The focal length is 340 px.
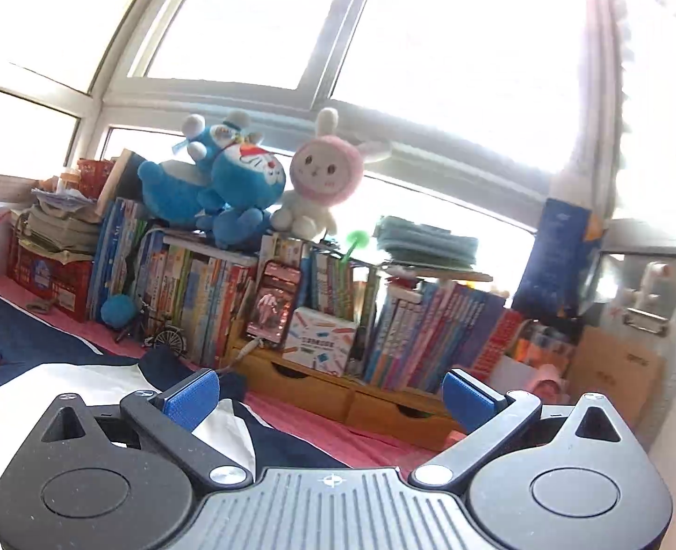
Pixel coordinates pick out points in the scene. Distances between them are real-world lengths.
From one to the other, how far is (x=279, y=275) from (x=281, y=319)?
84 millimetres

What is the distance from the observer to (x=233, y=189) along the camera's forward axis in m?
0.638

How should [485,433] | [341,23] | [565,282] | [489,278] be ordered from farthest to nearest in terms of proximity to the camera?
[341,23]
[489,278]
[565,282]
[485,433]

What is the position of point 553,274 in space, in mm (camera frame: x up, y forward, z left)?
(5, 542, -386)

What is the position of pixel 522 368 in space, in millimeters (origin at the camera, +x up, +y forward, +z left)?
(-153, 514, -309)

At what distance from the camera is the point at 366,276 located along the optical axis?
66.5 cm

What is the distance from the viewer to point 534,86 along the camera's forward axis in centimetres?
69.4

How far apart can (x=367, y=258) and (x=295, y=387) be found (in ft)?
0.917

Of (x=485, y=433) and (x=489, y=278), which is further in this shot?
(x=489, y=278)

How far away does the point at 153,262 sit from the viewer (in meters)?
0.660

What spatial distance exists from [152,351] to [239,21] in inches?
35.38

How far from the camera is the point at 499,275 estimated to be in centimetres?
67.2

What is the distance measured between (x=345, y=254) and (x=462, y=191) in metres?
0.311

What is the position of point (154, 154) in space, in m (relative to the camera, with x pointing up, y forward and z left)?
(0.347, 0.858, 0.519)

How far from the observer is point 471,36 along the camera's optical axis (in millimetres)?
701

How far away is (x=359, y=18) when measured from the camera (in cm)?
71.7

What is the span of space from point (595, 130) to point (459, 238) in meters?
0.507

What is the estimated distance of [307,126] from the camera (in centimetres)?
74.4

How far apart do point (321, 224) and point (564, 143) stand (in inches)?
25.21

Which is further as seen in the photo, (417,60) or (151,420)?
(417,60)

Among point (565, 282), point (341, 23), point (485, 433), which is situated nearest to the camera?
point (485, 433)

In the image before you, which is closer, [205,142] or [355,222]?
[205,142]

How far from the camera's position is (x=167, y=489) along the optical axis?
1.76 inches
